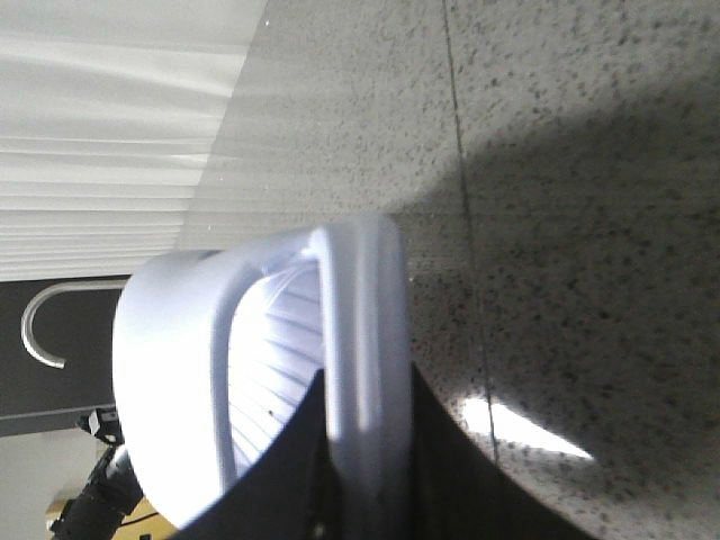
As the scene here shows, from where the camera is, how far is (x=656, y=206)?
0.143 meters

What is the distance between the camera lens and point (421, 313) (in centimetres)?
25.5

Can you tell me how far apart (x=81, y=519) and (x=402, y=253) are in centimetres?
60.3

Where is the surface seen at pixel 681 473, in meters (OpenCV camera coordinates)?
(0.079, 0.053, 0.136)

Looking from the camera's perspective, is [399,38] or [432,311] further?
[399,38]

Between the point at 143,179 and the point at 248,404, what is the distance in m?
0.893

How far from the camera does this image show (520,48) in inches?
7.55

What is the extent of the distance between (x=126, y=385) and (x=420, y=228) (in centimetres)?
13.9

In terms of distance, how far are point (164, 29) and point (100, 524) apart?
504mm

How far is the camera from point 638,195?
0.148 m

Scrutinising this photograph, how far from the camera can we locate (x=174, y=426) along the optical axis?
0.154m

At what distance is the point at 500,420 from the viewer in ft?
0.660

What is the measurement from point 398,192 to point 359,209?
50mm

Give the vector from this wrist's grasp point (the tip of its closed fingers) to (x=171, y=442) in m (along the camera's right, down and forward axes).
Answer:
(-0.055, 0.020, 0.040)

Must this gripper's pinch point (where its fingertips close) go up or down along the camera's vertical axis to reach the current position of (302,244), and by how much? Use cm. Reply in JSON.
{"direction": "up", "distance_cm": 3.4}

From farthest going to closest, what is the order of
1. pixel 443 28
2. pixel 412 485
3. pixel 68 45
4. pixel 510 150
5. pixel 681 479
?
pixel 68 45 → pixel 443 28 → pixel 510 150 → pixel 681 479 → pixel 412 485

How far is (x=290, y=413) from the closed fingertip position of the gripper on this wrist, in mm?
87

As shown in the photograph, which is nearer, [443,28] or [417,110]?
[443,28]

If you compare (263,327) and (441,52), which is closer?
(263,327)

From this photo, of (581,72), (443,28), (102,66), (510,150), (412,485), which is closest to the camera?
(412,485)

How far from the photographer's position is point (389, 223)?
0.103 m

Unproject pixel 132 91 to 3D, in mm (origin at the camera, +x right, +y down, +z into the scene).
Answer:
(-279, -206, 694)

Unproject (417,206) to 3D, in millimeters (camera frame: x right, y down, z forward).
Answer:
(29, -24, 258)

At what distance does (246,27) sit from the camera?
569mm

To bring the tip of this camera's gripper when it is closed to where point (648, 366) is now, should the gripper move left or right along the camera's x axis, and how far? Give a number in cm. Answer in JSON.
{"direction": "right", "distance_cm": 7.2}

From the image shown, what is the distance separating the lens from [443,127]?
237mm

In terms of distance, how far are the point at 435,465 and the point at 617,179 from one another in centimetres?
11.0
